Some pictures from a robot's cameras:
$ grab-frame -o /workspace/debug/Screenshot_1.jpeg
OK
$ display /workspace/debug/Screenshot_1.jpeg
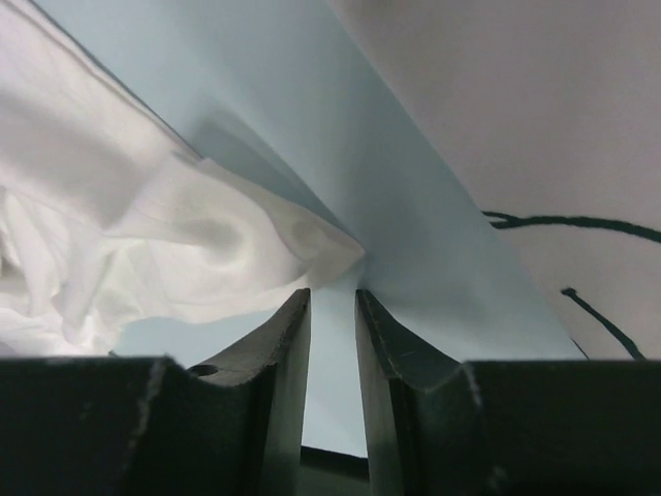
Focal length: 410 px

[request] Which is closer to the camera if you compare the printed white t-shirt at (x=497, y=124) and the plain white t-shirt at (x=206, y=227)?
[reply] the printed white t-shirt
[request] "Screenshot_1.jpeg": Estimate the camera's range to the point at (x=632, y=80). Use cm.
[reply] 6 cm
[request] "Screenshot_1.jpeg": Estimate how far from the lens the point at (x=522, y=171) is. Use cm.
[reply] 8 cm
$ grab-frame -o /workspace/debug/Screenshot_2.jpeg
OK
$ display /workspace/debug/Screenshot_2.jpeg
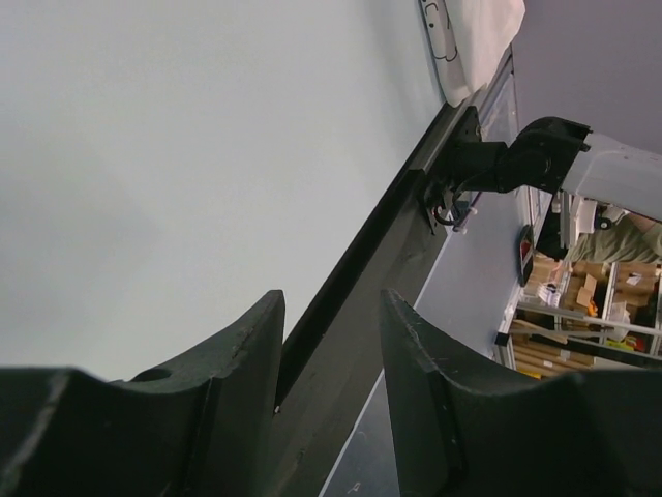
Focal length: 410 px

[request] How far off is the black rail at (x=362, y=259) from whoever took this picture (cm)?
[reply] 41 cm
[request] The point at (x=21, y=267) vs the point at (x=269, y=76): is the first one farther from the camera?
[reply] no
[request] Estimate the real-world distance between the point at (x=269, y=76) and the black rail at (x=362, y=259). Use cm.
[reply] 20 cm
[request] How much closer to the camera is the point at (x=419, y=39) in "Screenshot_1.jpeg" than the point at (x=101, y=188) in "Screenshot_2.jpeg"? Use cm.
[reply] 12 cm
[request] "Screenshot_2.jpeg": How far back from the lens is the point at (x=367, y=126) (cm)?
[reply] 38 cm
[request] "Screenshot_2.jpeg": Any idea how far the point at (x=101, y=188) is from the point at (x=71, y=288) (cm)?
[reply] 5 cm
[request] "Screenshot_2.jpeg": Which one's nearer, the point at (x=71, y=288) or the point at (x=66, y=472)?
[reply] the point at (x=66, y=472)
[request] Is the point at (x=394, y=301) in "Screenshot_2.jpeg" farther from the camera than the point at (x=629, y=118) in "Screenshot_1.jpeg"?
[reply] yes
